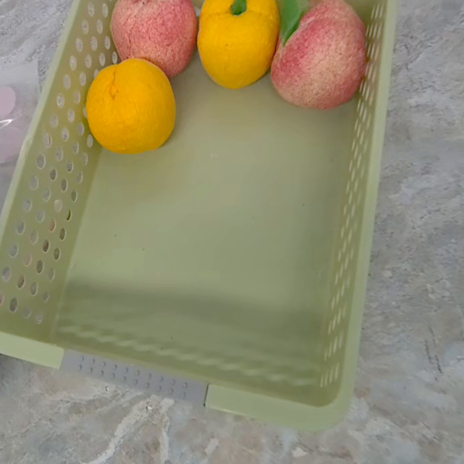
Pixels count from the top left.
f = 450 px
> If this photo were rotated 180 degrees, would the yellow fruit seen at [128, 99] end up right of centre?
yes
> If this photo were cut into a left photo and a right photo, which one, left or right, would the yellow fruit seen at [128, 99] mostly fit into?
left
